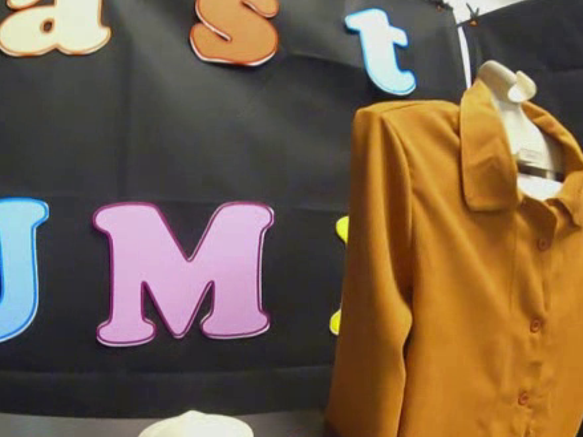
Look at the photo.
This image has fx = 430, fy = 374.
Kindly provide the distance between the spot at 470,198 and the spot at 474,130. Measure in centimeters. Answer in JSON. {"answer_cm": 7.6}
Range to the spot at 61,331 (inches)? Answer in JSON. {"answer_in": 27.1}
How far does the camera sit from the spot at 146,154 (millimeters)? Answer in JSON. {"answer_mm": 771}
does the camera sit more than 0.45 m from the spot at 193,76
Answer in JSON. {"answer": true}
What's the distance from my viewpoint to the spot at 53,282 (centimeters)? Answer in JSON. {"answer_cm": 68.6}
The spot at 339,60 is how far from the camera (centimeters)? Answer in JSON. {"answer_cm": 97.3}
